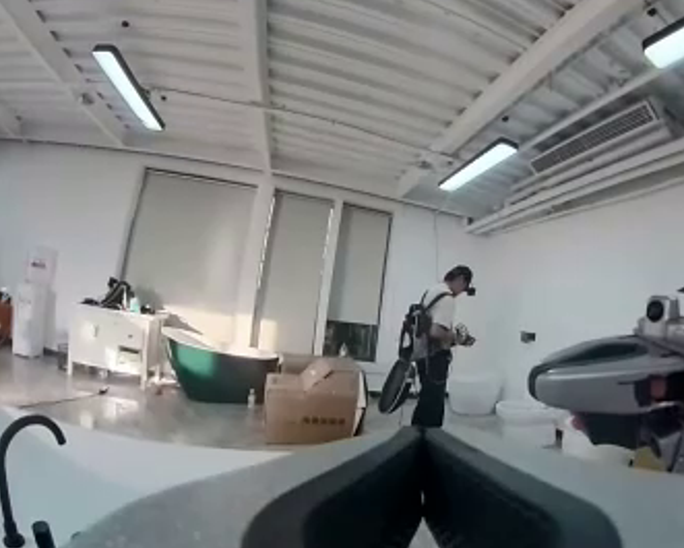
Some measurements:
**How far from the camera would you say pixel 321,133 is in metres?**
about 3.31 meters

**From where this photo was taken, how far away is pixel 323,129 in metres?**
about 3.21 meters

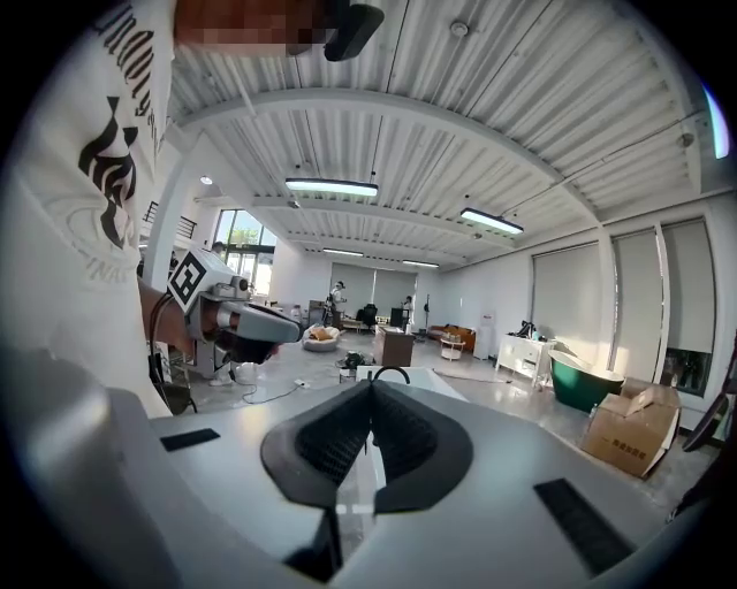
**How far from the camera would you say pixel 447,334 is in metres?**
about 4.31 meters

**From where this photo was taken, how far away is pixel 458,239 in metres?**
about 3.93 meters

